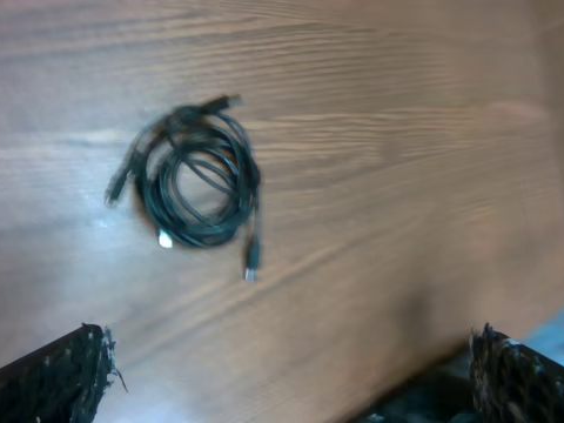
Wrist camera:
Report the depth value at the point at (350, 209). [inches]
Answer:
19.2 in
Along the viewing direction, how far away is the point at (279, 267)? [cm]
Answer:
42.9 cm
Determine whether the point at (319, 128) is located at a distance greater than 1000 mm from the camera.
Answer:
No
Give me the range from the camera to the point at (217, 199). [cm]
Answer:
40.0 cm
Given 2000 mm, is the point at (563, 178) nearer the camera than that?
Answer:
Yes
